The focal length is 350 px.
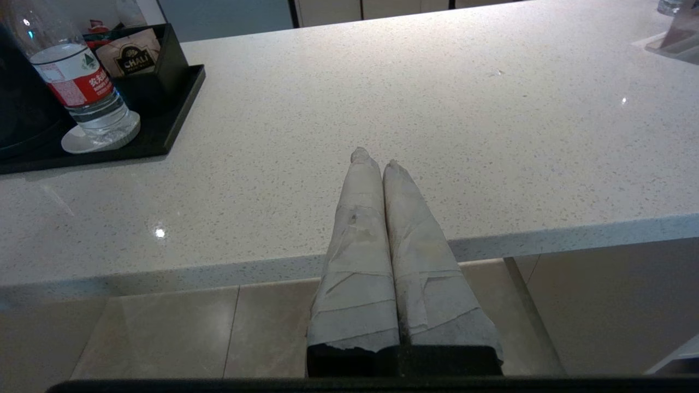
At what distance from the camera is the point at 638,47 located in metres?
0.564

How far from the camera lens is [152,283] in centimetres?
34.9

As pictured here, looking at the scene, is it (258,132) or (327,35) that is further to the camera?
(327,35)

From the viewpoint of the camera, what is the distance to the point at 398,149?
0.434 meters

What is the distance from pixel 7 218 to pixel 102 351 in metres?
0.994

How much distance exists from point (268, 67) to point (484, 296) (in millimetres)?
979

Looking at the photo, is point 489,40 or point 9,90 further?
point 489,40

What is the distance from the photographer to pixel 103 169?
0.456 m

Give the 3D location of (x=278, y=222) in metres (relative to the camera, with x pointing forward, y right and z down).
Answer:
(0.366, -0.078, 0.026)

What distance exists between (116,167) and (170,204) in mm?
128

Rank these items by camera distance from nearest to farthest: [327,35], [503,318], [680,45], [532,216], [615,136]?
1. [532,216]
2. [615,136]
3. [680,45]
4. [327,35]
5. [503,318]

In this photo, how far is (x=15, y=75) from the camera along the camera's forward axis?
0.464 metres

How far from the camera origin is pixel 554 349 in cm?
102.7

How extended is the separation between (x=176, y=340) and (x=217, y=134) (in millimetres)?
962

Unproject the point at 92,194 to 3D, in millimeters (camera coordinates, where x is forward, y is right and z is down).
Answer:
(422, -319, -4)

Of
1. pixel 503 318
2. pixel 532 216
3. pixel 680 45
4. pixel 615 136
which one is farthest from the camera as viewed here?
pixel 503 318

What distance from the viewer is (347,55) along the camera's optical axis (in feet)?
2.081

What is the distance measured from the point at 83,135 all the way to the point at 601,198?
650 millimetres

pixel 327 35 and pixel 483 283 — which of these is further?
pixel 483 283

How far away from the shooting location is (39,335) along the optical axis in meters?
1.008

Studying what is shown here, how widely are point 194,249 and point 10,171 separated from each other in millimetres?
332

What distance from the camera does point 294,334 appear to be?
1146 millimetres

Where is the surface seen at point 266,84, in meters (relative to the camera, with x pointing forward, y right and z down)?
(0.583, -0.146, -0.188)
